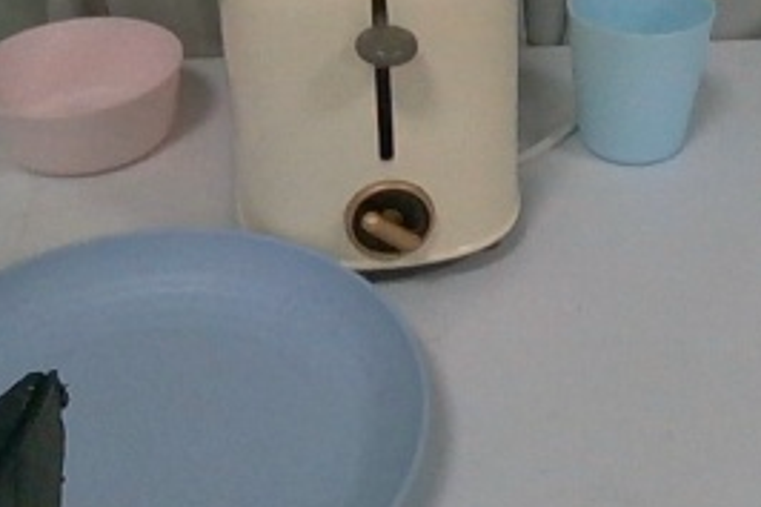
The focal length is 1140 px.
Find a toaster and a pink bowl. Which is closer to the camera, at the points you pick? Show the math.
Toaster: at (373, 30), depth ≈ 45.6 cm
Pink bowl: at (113, 73), depth ≈ 68.2 cm
Compare the depths: 45.6 < 68.2
Answer: toaster
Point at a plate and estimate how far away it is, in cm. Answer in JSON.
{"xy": [247, 388], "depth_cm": 46.9}
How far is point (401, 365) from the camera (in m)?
0.46
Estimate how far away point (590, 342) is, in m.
0.49
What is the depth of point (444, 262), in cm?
54.4
